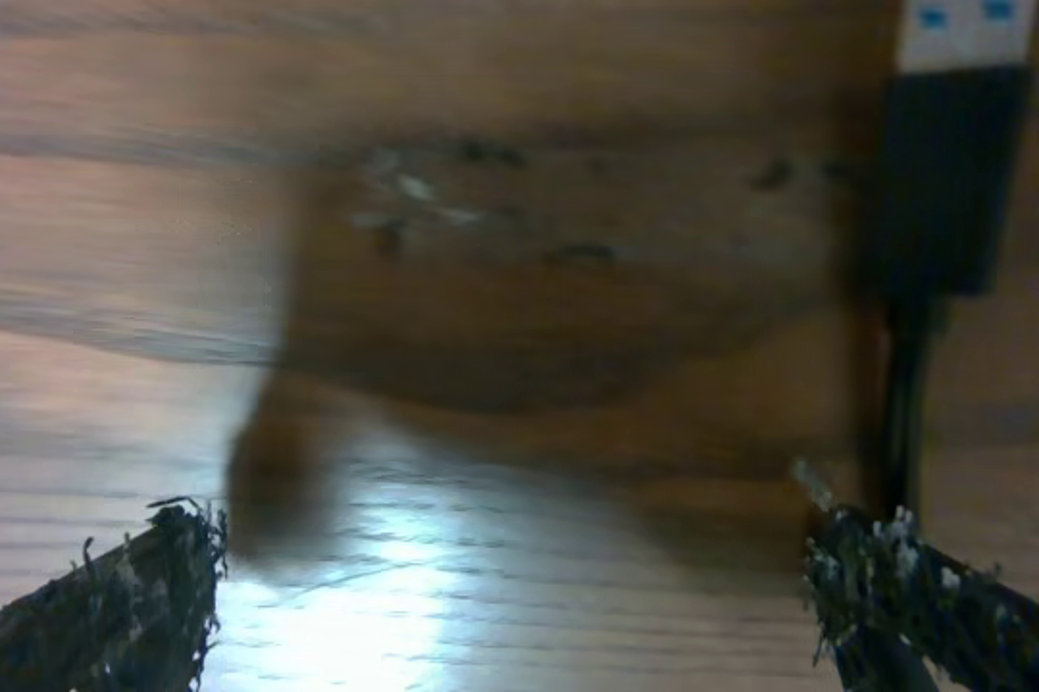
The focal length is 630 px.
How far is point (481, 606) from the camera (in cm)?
10.6
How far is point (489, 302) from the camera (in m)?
0.10
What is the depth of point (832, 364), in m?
0.09
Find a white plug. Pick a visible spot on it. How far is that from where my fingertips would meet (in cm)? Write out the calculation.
Where the fingertips would meet: pixel (497, 572), depth: about 9.5 cm
White plug: pixel (962, 35), depth: about 8.4 cm
Forward = object depth - fingertip depth = 8.4 - 9.5 = -1.1 cm
Right of the fingertips: about 6.3 cm
Down from the fingertips: about -7.7 cm
Straight-line distance = sqrt(forward^2 + right^2 + down^2) = sqrt((-1.1)^2 + 6.3^2 + (-7.7)^2) = 10.0 cm
